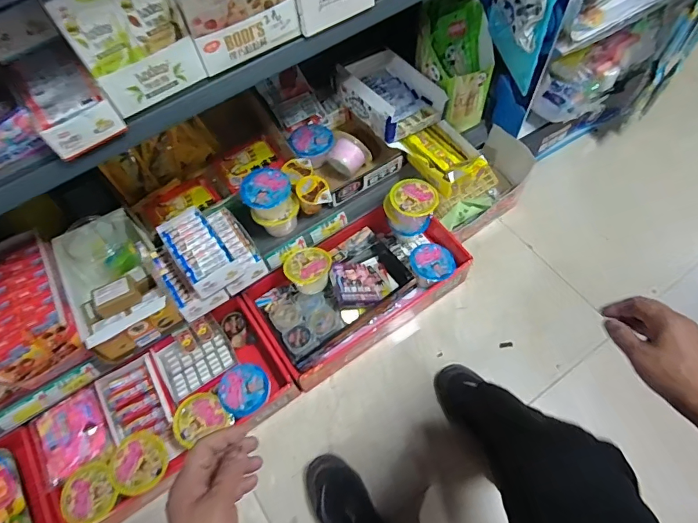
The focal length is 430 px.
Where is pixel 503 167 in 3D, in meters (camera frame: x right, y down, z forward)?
(0.386, -0.234, 1.085)

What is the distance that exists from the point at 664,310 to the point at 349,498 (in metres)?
0.589

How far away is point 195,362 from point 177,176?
394 millimetres

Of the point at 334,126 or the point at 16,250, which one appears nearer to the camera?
the point at 16,250

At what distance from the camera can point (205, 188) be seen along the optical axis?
3.070 feet

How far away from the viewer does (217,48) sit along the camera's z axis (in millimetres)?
560

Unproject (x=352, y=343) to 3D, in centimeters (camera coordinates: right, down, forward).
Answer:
(0.7, 17.1, 90.6)

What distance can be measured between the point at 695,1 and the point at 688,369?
90.0 centimetres

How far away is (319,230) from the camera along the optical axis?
0.919 meters

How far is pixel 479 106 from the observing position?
0.985 metres

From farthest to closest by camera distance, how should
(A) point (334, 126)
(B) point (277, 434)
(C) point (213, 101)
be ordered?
(A) point (334, 126), (B) point (277, 434), (C) point (213, 101)

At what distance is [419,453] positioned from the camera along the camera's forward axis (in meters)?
0.868

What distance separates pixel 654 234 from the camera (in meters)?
1.337

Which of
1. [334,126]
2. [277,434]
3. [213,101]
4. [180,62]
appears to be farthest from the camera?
[334,126]

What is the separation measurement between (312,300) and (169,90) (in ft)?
1.573

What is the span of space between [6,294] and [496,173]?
3.467ft

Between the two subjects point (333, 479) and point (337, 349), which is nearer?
point (333, 479)

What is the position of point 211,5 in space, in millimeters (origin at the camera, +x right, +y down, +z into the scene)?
(-161, -300, 509)

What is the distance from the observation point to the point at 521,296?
100.1cm

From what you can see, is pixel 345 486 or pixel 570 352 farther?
pixel 570 352

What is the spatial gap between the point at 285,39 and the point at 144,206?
0.483 metres

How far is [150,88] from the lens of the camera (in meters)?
0.552

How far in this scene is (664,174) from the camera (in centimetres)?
133.7
